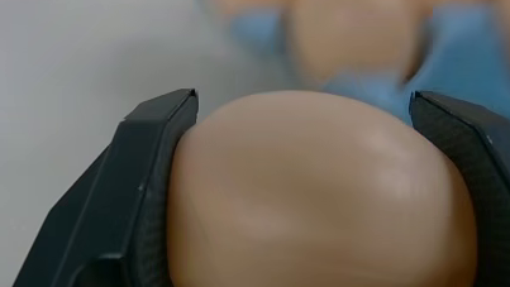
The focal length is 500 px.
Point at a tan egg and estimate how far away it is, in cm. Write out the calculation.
Pixel: (322, 220)
Opposite edges: (167, 226), (475, 226)
Size in the image = 475 - 167 = 308 px
Actual size ≈ 4.3 cm
Depth = focal length * actual size / size in the image = 500 * 4.3 / 308 = 7.0 cm
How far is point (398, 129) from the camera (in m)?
0.08
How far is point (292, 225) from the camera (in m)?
0.07
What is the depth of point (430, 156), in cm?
7.5
